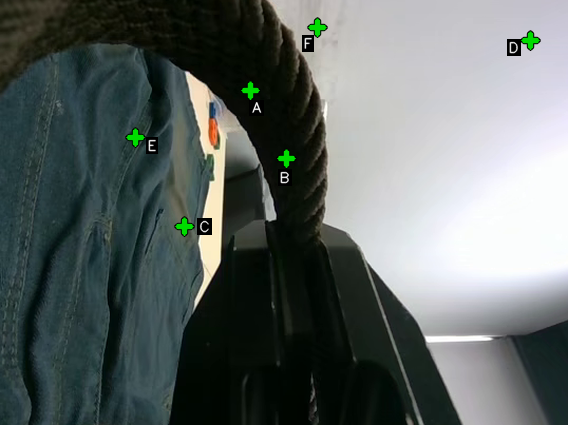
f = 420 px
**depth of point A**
72 mm

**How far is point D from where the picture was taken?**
846 mm

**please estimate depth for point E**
271 mm

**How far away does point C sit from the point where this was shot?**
449 mm

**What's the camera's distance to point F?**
737 mm

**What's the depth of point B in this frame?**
76 mm

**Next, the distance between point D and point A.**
979 mm

